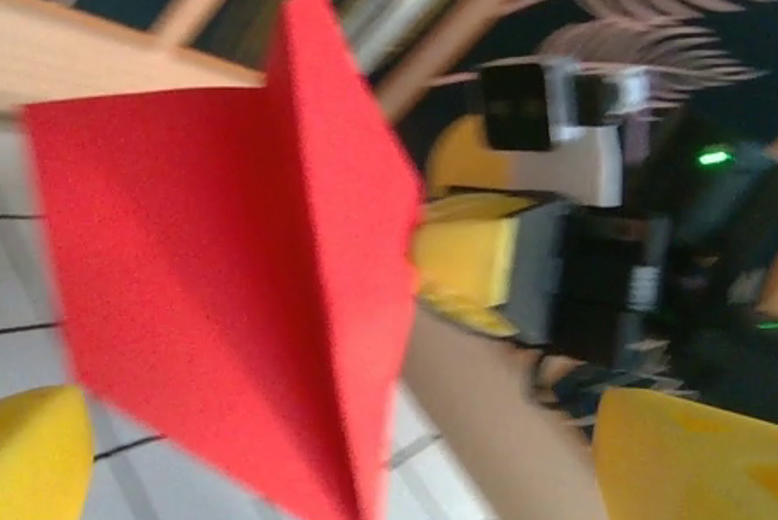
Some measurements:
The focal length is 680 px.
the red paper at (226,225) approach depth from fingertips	14.4 cm.
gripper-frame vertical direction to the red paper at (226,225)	Down.
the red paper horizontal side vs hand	Left.
